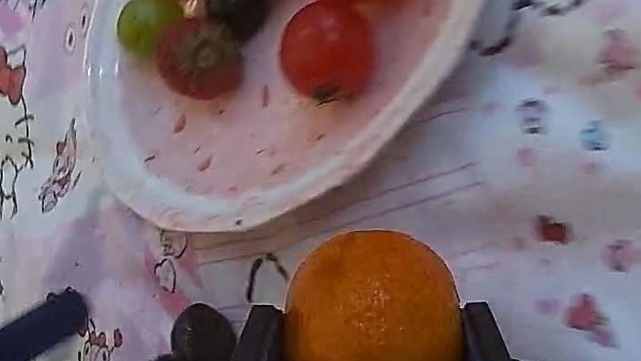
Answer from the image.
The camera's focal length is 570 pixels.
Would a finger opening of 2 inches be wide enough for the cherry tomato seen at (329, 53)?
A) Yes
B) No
A
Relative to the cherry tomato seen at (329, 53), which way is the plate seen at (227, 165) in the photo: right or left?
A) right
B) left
B
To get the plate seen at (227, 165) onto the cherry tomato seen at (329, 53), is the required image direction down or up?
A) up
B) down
A
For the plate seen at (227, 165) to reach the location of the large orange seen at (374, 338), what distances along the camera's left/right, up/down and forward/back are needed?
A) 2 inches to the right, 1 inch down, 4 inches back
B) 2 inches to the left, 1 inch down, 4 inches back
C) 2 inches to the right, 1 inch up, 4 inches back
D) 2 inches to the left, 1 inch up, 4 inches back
A
